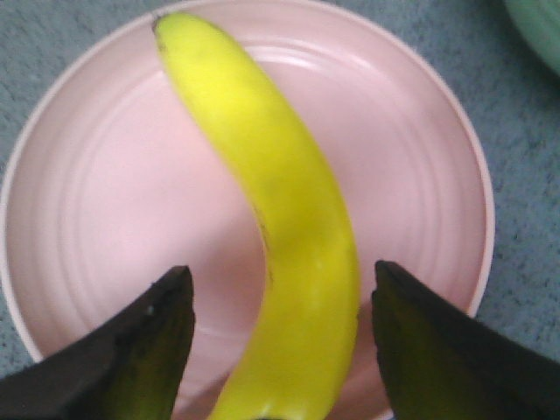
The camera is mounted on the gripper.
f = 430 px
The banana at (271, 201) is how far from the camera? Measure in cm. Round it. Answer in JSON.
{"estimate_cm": 17}

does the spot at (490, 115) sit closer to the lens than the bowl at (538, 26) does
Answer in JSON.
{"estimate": false}

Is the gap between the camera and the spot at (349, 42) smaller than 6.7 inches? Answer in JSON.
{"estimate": false}

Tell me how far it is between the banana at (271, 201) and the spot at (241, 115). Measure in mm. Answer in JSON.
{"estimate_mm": 38}

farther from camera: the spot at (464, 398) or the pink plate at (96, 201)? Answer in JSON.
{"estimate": "pink plate at (96, 201)"}

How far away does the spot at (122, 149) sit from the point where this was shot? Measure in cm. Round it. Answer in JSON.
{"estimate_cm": 21}

